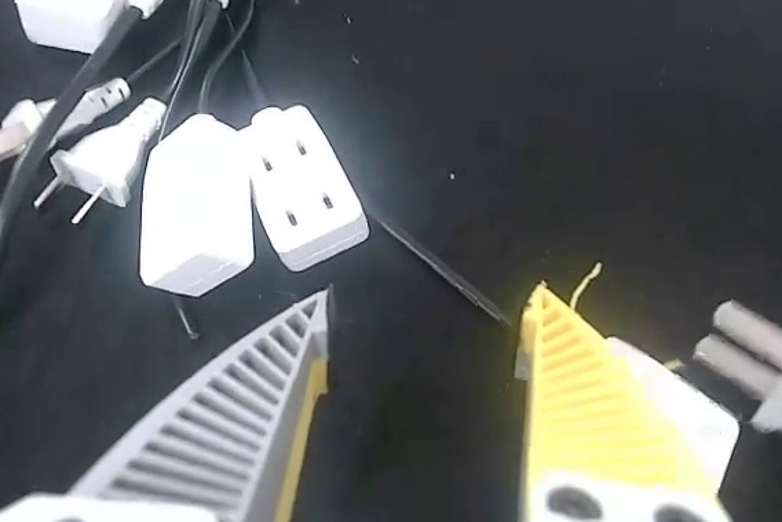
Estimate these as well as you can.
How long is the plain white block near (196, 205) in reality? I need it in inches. 2.4 inches
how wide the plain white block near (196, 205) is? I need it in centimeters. 3.3 centimeters
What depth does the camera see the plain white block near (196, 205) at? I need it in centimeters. 18.5 centimeters
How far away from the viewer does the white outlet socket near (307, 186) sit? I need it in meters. 0.197 meters
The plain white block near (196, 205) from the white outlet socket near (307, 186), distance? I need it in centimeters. 3.4 centimeters
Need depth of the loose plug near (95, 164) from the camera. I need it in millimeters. 199 millimeters
